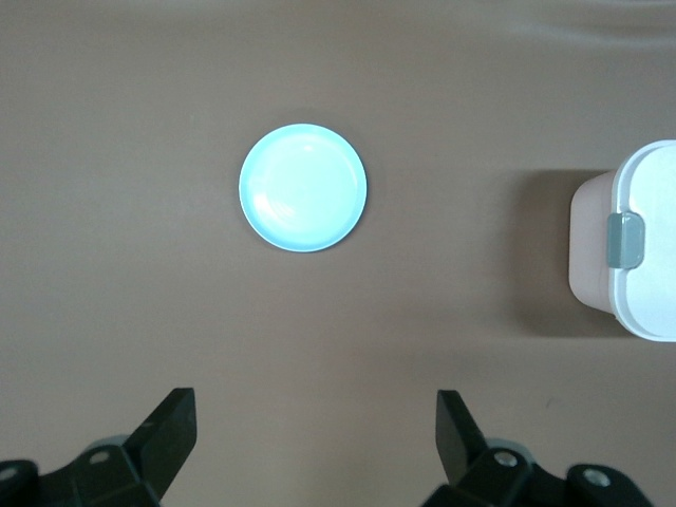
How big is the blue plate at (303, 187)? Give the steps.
Real size ≈ 18.6 cm
Edges: (239, 188), (367, 188)
Size in pixels = 367 − 239 = 128 px
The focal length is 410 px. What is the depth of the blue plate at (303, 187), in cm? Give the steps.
Depth = focal length × real size / size in pixels = 410 × 18.6 / 128 = 59.6 cm
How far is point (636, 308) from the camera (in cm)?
47.6
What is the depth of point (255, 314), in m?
0.618
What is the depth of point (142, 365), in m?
0.615
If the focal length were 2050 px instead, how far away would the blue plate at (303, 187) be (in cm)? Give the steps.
Depth = focal length × real size / size in pixels = 2050 × 18.6 / 128 = 297.9 cm
